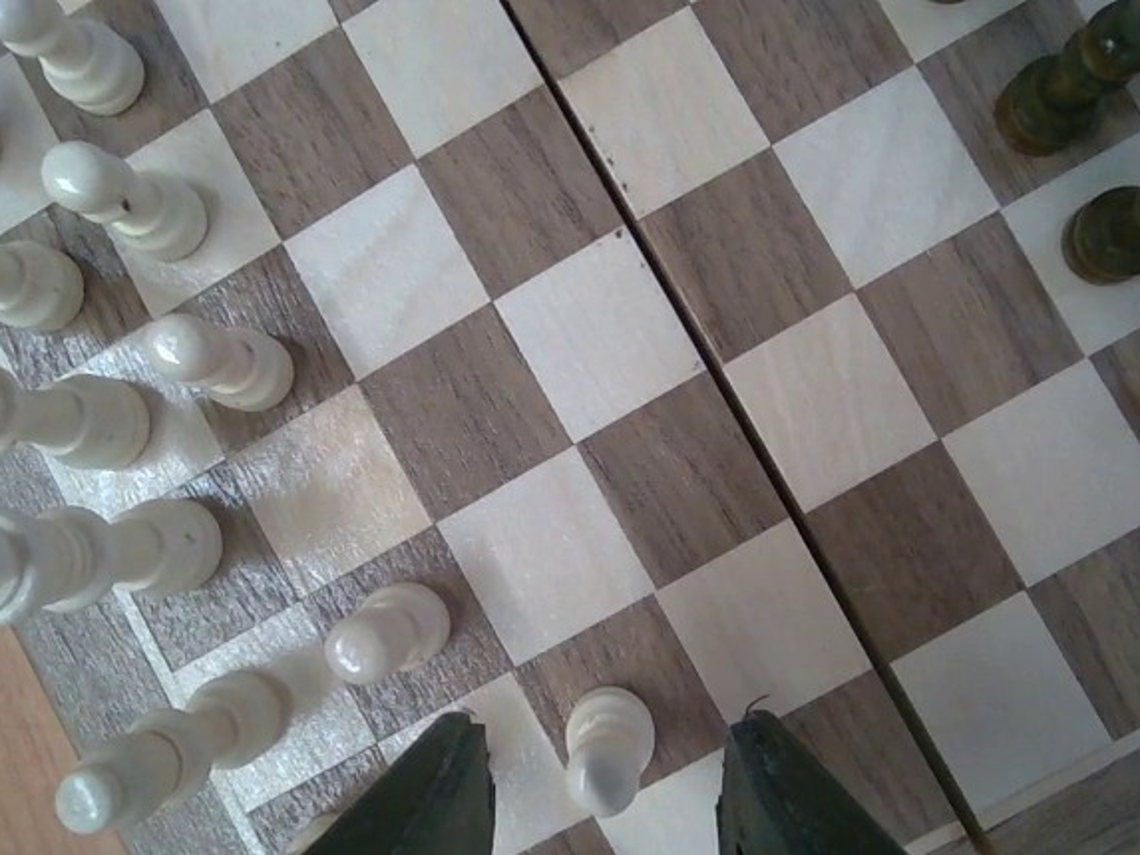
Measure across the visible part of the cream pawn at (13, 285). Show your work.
Physical size ≈ 1.5 cm
Edges: (4, 322), (26, 242)
Size in the image = √((26 - 4)² + (322 - 242)²) = 83 px
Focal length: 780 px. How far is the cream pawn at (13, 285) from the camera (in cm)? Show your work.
Distance from the camera = focal length × physical size / size in the image = 780 × 1.5 / 83 = 14.1 cm
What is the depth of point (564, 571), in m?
0.143
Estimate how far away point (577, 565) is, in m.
0.143
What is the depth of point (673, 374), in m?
0.142
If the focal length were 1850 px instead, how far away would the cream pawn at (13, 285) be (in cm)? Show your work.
Distance from the camera = focal length × physical size / size in the image = 1850 × 1.5 / 83 = 33.4 cm
